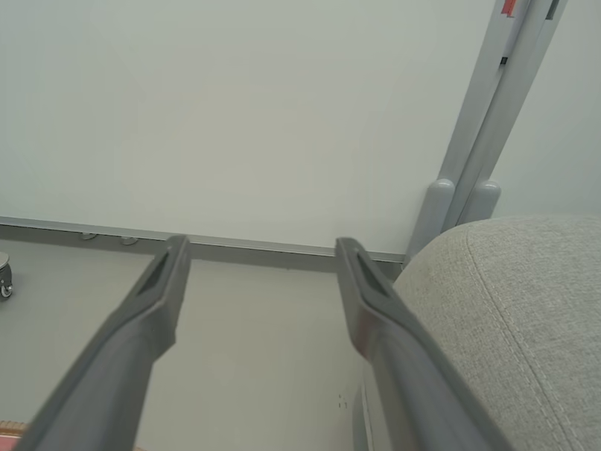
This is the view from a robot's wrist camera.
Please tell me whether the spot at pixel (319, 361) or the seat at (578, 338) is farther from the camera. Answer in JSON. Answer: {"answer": "spot at pixel (319, 361)"}
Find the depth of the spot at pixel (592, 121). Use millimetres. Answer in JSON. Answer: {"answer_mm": 550}
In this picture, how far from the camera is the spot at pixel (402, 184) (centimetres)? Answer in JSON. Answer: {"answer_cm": 60.5}
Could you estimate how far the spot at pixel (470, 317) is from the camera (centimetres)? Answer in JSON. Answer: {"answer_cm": 27.5}
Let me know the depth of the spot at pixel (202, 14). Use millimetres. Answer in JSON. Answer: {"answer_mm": 453}
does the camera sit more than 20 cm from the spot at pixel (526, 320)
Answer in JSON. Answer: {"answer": true}
